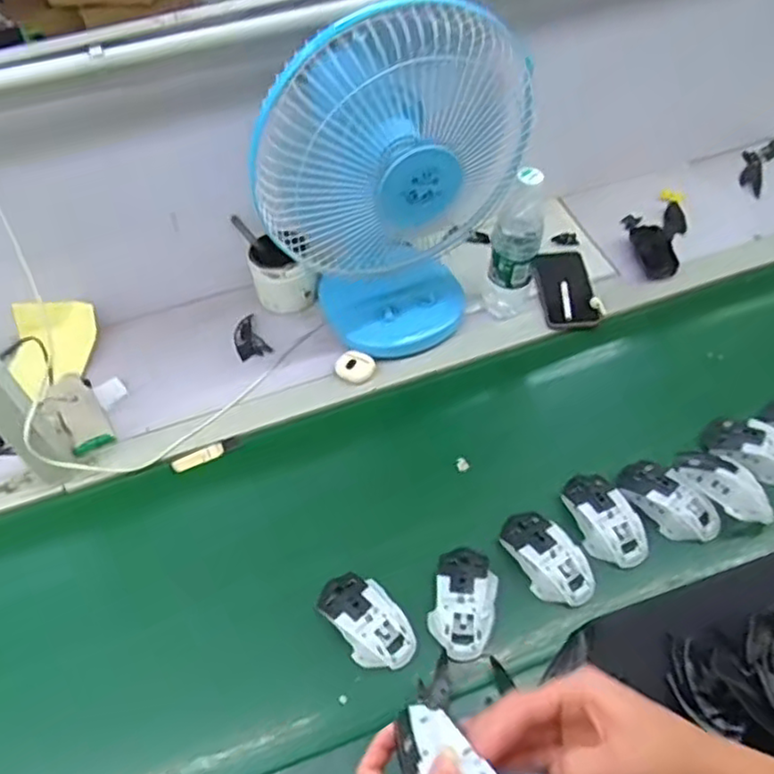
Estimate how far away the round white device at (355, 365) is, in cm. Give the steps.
Edges: (334, 367), (376, 367)
Physical size ≈ 5.9 cm
Size in the image = 376 - 334 = 42 px
Focal length ≈ 670 px
Distance = focal length · physical size / size in the image = 670 · 5.9 / 42 = 94.1 cm
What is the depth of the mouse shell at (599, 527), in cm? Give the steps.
Edges: (583, 474), (630, 569)
Physical size ≈ 12.1 cm
Size in the image = √((630 - 583)² + (569 - 474)²) = 106 px
Distance = focal length · physical size / size in the image = 670 · 12.1 / 106 = 76.5 cm
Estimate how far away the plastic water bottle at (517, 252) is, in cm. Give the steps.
Edges: (529, 167), (501, 319)
Physical size ≈ 21.1 cm
Size in the image = √((529 - 501)² + (319 - 167)²) = 155 px
Distance = focal length · physical size / size in the image = 670 · 21.1 / 155 = 91.2 cm
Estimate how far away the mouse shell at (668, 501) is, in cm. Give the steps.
Edges: (630, 464), (708, 541)
Physical size ≈ 12.8 cm
Size in the image = √((708 - 630)² + (541 - 464)²) = 110 px
Distance = focal length · physical size / size in the image = 670 · 12.8 / 110 = 78.0 cm
